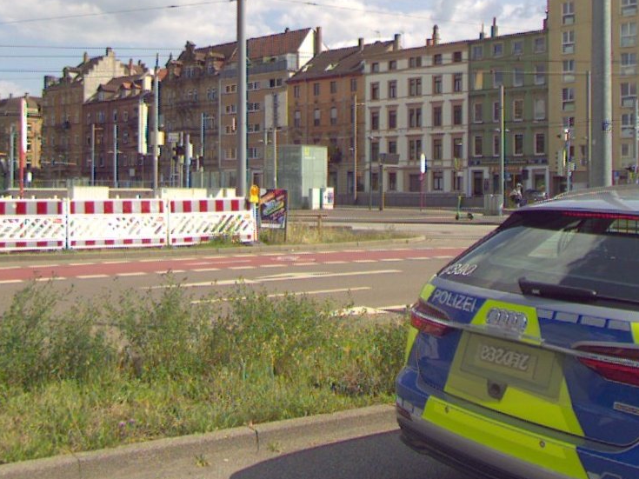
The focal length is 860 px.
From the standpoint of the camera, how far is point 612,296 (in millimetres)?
3592

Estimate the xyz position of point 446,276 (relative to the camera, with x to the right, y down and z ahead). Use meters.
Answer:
(0.57, 0.15, 4.02)

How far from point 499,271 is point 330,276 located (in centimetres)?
922

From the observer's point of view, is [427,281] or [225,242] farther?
[225,242]

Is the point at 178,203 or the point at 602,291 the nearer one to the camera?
the point at 602,291

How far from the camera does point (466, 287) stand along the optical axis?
12.1 ft

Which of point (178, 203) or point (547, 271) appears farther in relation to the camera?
point (178, 203)

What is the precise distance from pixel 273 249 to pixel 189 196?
238cm

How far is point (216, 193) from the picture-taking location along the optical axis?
1856cm

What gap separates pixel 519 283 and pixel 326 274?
385 inches

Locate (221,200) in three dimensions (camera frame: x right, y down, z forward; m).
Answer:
(-2.19, -0.84, 18.63)

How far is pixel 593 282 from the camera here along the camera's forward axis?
12.1ft

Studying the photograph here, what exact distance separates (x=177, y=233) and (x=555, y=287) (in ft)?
49.6

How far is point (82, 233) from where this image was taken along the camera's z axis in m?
16.8

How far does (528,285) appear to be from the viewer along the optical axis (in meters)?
3.39

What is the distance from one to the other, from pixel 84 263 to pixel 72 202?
3.06 meters

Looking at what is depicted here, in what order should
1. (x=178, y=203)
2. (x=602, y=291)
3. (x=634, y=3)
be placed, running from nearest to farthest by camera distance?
(x=602, y=291)
(x=178, y=203)
(x=634, y=3)

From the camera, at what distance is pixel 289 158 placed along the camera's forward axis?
57.7 meters

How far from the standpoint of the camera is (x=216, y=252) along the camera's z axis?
16.4 metres

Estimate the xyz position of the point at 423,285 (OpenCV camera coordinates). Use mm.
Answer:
(451, 189, 3865)

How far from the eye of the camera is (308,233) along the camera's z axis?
2061 centimetres

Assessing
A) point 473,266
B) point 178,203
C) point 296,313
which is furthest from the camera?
point 178,203

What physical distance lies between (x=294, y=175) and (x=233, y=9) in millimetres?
34923
